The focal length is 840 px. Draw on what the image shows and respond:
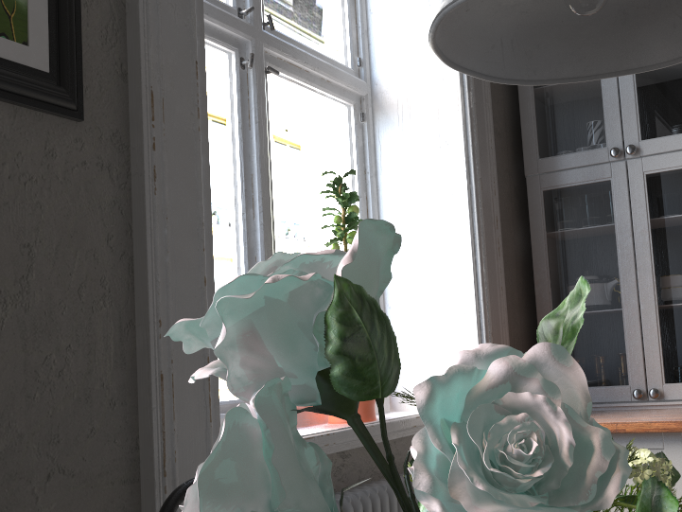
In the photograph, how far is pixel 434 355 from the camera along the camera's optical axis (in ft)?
9.69

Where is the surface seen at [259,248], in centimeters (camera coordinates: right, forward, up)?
(-24, 253, 2)

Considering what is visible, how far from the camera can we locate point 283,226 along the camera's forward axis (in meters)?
8.73

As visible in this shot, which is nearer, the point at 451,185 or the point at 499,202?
the point at 451,185

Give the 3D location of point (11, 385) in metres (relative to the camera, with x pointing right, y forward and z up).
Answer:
(-0.51, 1.35, -0.20)

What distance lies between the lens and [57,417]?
141 centimetres

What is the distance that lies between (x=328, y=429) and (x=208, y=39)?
117cm

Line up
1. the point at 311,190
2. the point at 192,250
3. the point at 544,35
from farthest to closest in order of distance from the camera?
the point at 311,190 > the point at 192,250 > the point at 544,35

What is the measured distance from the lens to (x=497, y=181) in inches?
122

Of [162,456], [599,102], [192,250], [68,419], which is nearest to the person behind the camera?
[68,419]

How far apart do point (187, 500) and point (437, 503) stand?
111mm

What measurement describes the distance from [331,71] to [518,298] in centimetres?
113

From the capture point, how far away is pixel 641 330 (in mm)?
3001

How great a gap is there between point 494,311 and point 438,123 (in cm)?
71

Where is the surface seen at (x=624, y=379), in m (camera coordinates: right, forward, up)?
(1.05, 3.02, -0.46)

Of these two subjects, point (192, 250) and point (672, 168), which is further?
point (672, 168)

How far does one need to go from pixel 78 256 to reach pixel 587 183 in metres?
2.18

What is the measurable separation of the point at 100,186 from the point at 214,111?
6645 mm

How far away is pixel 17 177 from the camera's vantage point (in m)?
1.41

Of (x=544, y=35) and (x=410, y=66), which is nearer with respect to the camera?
(x=544, y=35)

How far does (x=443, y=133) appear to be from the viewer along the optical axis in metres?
3.01

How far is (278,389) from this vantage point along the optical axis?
324mm

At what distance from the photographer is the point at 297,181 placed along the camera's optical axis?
356 inches
